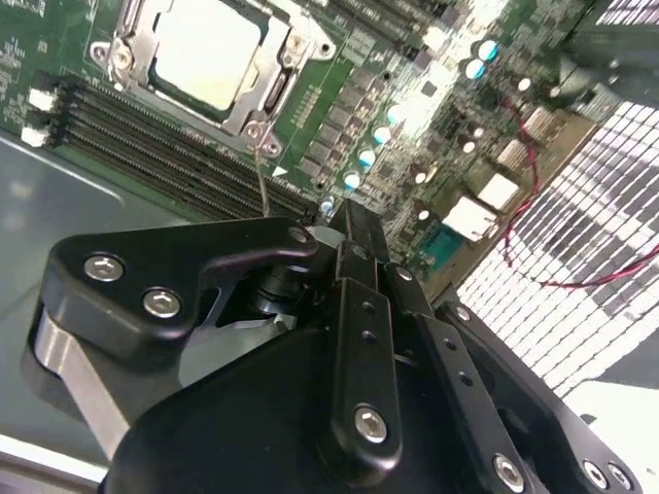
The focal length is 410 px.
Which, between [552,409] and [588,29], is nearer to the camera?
[552,409]

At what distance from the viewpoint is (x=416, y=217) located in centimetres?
23.9

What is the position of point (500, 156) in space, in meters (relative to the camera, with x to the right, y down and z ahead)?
(0.087, -0.044, 0.204)

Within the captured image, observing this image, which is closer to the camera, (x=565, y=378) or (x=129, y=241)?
(x=129, y=241)

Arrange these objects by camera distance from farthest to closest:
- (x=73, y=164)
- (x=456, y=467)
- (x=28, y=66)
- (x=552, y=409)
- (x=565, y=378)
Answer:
(x=73, y=164) → (x=28, y=66) → (x=565, y=378) → (x=552, y=409) → (x=456, y=467)

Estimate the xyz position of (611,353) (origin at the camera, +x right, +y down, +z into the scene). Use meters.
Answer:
(0.088, 0.034, 0.126)

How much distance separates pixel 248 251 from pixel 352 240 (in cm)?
4.6

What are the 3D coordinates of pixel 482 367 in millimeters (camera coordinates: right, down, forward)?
(39, 31, 104)

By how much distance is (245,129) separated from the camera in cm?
21.0

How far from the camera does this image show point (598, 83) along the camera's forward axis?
17.8cm

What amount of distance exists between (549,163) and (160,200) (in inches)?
8.18

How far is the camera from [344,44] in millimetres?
195

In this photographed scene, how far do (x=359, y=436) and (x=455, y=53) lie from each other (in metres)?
0.19

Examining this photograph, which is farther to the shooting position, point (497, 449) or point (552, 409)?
point (552, 409)

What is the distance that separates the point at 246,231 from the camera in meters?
0.10

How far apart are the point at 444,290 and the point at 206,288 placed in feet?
0.54

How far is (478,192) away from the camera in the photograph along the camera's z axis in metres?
0.20

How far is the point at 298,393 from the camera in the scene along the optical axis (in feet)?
0.23

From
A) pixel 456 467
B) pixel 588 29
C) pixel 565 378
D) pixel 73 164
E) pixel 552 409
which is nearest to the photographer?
pixel 456 467

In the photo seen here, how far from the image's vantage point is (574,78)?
19.6 cm

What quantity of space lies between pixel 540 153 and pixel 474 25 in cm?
7.0

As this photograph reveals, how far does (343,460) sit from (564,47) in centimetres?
21.6

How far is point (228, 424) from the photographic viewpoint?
0.197 ft
